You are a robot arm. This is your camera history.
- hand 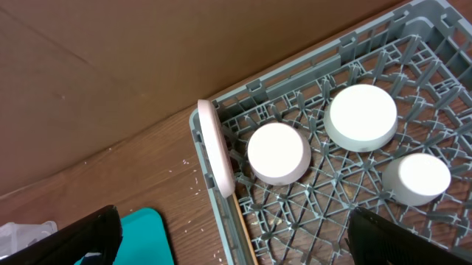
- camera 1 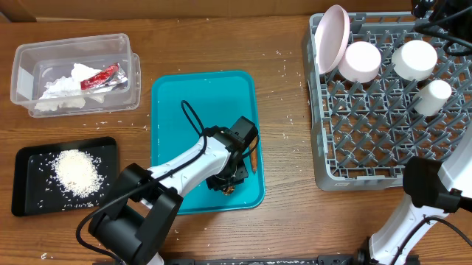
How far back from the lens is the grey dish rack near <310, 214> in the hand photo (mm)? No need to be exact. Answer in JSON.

{"result_mm": 442}

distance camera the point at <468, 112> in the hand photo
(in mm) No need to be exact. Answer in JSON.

{"result_mm": 392}

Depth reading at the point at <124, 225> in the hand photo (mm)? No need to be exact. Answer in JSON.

{"result_mm": 584}

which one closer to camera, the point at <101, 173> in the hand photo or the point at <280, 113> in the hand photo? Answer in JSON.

{"result": "point at <280, 113> in the hand photo"}

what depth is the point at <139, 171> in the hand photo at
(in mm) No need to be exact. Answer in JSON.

{"result_mm": 621}

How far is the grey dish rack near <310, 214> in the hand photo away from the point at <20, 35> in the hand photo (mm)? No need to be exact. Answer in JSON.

{"result_mm": 533}

